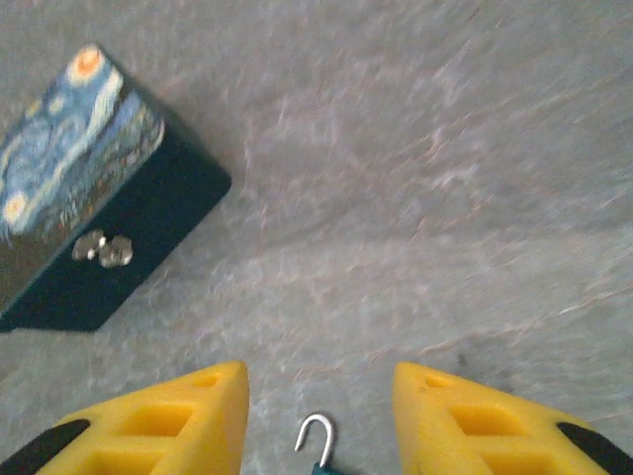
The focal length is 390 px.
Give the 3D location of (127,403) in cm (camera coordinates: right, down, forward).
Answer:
(-3.6, 3.1, 7.0)

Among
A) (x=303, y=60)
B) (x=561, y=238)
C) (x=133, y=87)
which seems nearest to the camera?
(x=561, y=238)

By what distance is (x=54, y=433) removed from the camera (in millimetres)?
61

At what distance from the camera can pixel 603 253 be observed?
0.624ft

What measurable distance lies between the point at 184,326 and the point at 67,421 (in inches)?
8.36

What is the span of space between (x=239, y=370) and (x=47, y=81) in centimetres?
48.5

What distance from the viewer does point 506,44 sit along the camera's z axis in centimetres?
24.0

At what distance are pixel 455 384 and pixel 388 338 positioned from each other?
0.14 m

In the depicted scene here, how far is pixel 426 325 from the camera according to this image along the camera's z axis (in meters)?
0.21

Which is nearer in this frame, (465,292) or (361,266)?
(465,292)

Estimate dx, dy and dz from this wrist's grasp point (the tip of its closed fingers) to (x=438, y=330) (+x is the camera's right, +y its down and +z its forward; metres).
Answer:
(0.063, 0.016, 0.115)

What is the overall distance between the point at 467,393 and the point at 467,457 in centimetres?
2.0

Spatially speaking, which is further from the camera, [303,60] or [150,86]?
[150,86]

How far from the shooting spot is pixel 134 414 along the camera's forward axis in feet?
0.23

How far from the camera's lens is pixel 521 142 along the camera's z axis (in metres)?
0.22

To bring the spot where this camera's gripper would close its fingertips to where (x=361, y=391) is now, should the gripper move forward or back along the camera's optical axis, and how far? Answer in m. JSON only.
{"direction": "forward", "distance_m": 0.120}

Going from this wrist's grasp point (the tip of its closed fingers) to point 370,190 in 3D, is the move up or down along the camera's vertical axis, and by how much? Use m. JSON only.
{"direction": "up", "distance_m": 0.063}

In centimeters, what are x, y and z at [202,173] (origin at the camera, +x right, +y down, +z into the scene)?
(-7.9, -4.1, 25.9)

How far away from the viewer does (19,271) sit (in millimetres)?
233

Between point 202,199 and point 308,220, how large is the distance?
79 millimetres

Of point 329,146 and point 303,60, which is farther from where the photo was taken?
point 303,60

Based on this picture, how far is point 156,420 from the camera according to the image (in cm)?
7.3

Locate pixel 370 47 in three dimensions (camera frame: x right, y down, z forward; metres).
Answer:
(0.036, -0.135, 0.277)

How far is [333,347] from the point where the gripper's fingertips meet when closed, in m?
0.14

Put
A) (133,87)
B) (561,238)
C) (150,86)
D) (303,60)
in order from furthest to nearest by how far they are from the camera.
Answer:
(150,86)
(303,60)
(133,87)
(561,238)

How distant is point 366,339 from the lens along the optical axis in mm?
221

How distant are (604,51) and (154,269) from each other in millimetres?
323
